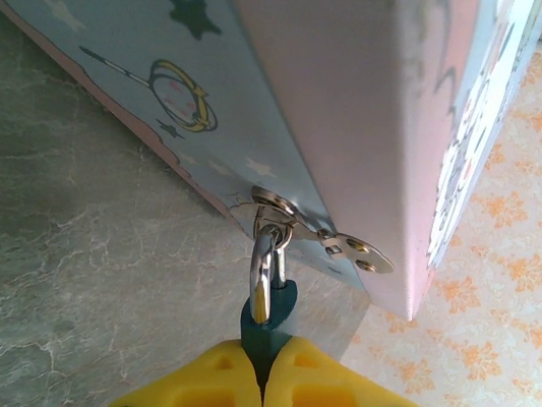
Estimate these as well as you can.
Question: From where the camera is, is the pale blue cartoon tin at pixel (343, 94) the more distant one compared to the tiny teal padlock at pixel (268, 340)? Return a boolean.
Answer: False

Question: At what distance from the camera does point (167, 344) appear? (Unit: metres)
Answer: ~0.180 m

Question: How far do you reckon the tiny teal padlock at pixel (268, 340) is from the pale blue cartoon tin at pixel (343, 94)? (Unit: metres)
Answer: ~0.052 m

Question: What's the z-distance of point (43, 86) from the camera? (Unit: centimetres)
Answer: ~9.1 cm

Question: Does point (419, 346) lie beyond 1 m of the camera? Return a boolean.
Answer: False

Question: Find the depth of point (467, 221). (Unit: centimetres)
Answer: ~62.2 cm

